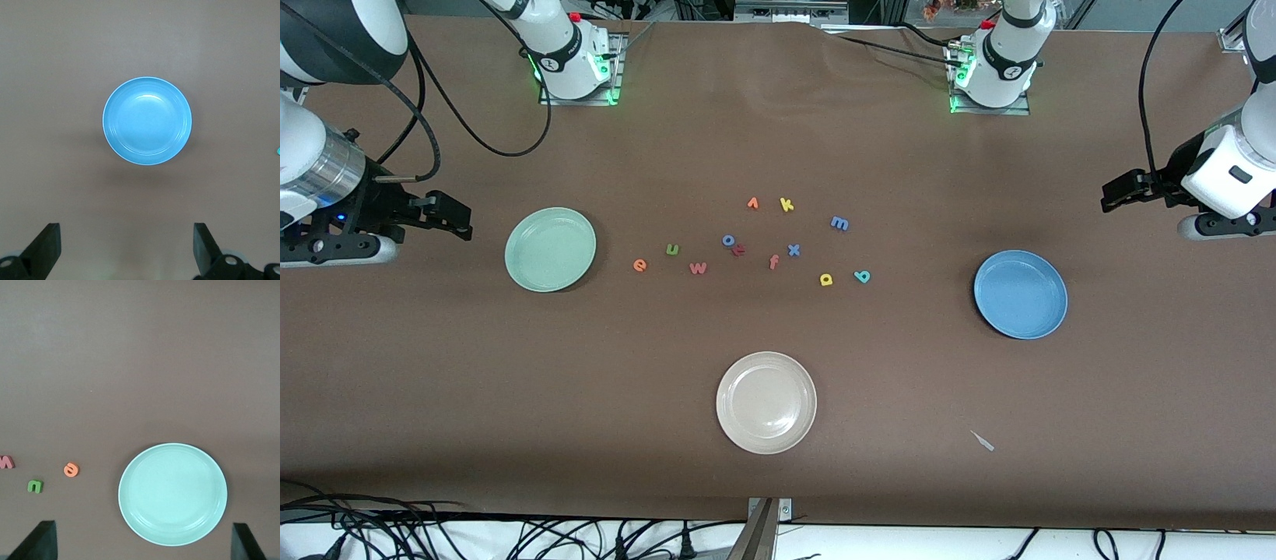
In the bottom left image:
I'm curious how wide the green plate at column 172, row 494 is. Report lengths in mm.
Approximately 200 millimetres.
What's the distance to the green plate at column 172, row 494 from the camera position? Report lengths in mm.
Approximately 562 millimetres.
